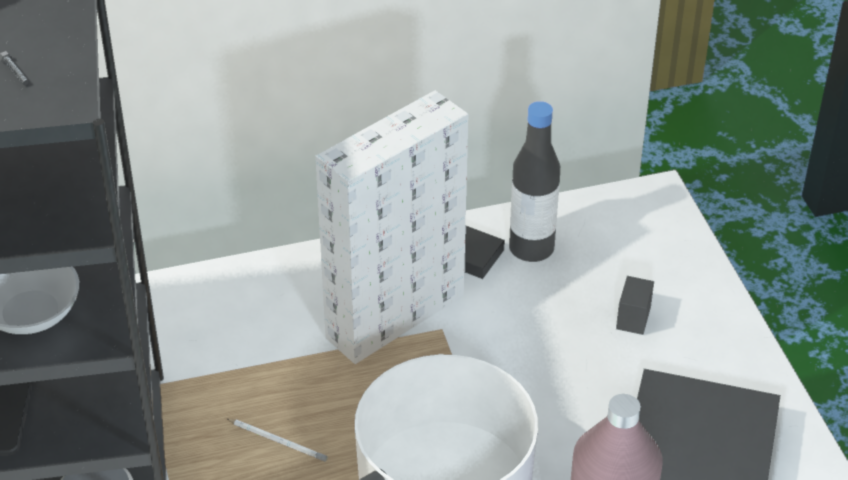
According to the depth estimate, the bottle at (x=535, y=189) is 2.11m from the camera.
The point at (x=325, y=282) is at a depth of 2.02m.
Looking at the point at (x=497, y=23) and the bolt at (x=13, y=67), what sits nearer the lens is the bolt at (x=13, y=67).
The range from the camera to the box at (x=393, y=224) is 1.96m.
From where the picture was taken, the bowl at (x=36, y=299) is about 1.70m away.
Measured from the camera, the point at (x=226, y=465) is 1.95m away.
